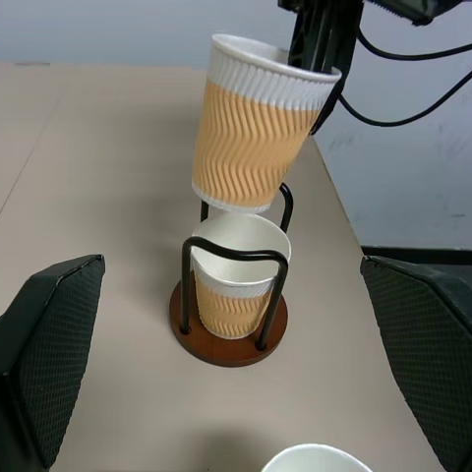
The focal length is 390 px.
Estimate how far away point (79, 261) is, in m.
0.095
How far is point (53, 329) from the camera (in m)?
0.071
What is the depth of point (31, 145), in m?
0.522
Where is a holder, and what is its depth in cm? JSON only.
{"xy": [221, 353], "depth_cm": 31.4}
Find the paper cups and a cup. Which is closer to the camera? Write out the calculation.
Paper cups: pixel (256, 128), depth ≈ 21.2 cm
Cup: pixel (235, 284), depth ≈ 25.6 cm
Comparison: 21.2 < 25.6
Closer: paper cups
